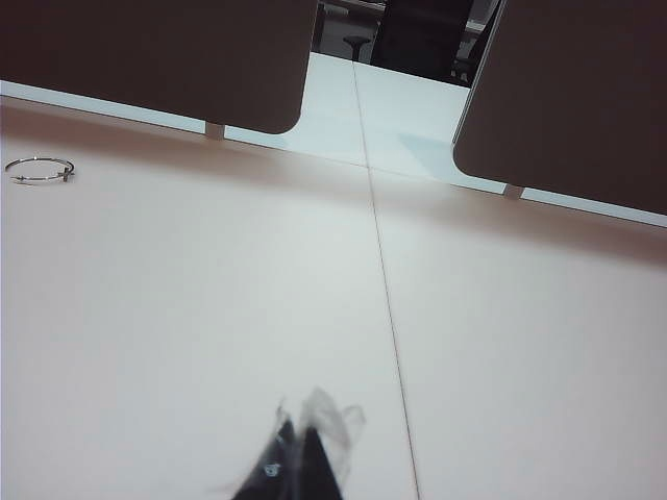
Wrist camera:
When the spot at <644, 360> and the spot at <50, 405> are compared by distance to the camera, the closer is the spot at <50, 405>.
